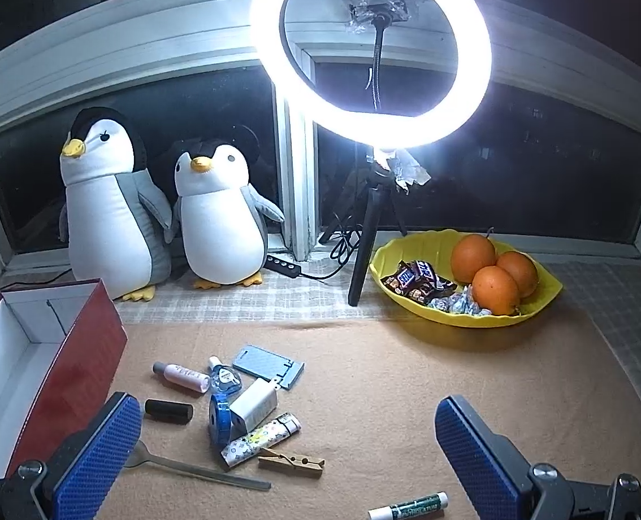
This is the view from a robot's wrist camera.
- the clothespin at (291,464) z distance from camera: 27.1 centimetres
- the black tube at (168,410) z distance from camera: 31.1 centimetres
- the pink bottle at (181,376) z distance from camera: 34.5 centimetres
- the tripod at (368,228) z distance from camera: 46.5 centimetres
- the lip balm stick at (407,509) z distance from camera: 22.8 centimetres
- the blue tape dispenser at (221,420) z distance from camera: 27.6 centimetres
